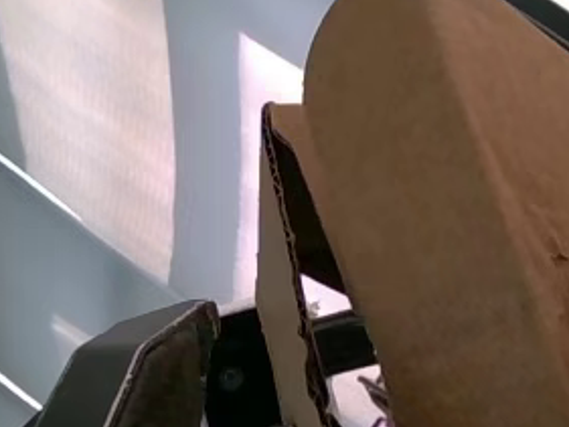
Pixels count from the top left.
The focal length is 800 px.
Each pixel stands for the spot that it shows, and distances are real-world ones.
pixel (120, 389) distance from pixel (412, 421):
3.5 centimeters.
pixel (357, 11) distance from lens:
11.1 centimeters.
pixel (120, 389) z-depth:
7.3 centimeters.
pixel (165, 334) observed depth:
8.4 centimeters.
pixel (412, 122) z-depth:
10.0 centimeters.
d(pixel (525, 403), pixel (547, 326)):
0.9 centimeters.
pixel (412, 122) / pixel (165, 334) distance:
4.0 centimeters.
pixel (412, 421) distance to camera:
9.1 centimeters.
